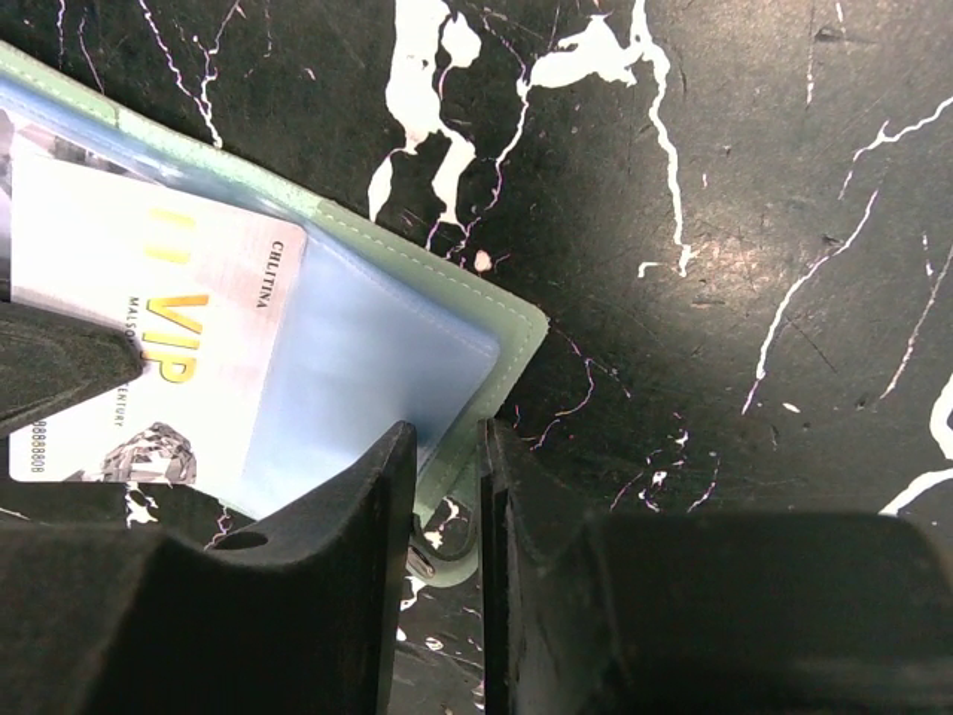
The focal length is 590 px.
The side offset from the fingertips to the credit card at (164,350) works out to 7 cm to the left.
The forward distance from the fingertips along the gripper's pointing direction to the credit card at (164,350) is 1 cm.
